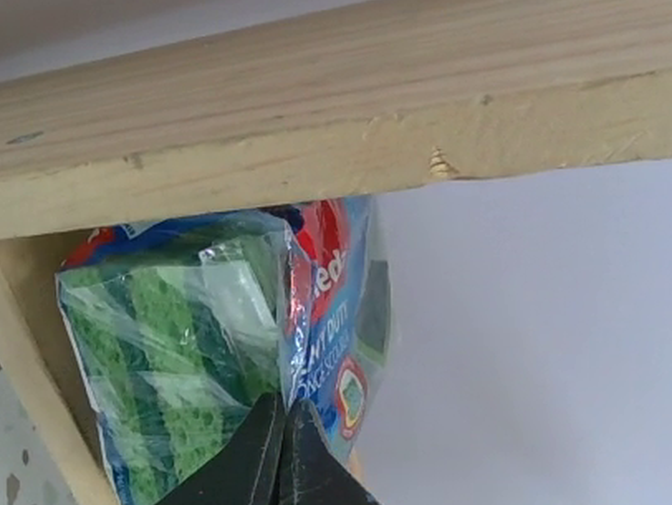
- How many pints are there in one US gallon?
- Eight pints
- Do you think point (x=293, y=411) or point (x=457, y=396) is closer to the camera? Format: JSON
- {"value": "point (x=293, y=411)"}
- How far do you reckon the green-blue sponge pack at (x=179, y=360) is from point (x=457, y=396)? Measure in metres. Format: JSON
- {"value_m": 0.407}
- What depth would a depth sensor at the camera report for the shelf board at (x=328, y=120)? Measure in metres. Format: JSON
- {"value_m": 0.116}
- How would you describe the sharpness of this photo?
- It is somewhat soft and lacks fine detail, though the main objects are still recognisable.
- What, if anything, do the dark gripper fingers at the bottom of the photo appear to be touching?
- They appear to be touching or pinching the clear plastic packaging of the sponges.
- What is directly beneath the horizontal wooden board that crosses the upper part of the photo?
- A plastic pack of sponges
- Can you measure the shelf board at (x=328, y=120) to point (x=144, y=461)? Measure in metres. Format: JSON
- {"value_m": 0.087}
